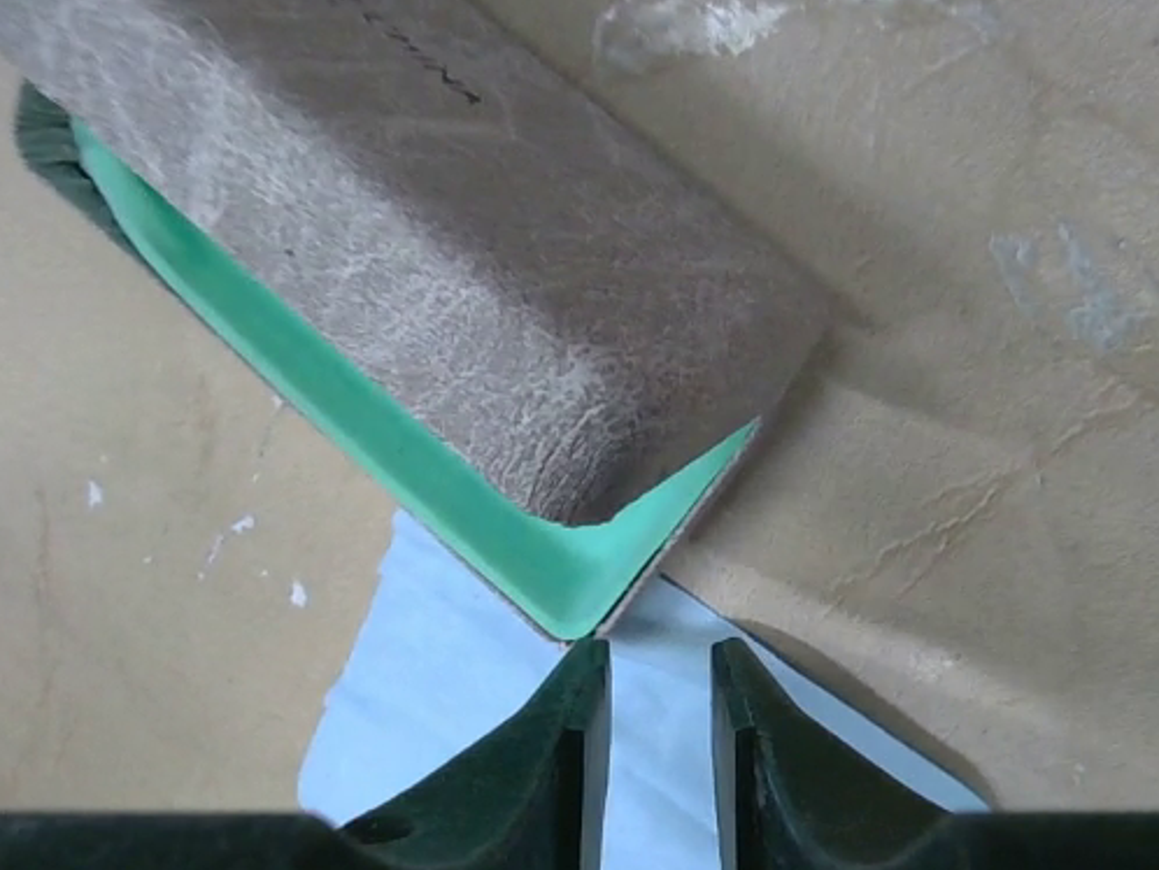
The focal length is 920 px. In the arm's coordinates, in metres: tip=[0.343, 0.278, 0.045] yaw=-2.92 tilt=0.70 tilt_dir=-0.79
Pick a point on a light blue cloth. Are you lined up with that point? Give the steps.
Light blue cloth: pixel (448, 659)
Spot straight below the gripper: (726, 598)
Error right in the picture ≈ -0.068 m
Error up in the picture ≈ -0.025 m
Picture right, in the arm's axes = (cos(yaw), sin(yaw)) = (cos(-2.92), sin(-2.92)) = (-0.976, -0.220)
Picture up, in the arm's axes = (-sin(yaw), cos(yaw)) = (0.220, -0.976)
Move = error right · picture right + error up · picture up = -0.068 · (-0.976, -0.220) + (-0.025) · (0.220, -0.976) = (0.061, 0.039) m
Target = tip + move = (0.343, 0.278) + (0.061, 0.039) = (0.404, 0.317) m
Distance to move = √(0.061² + 0.039²) = 0.072 m
Lined up (within 0.02 m)? 0.072 ≥ 0.02, so no
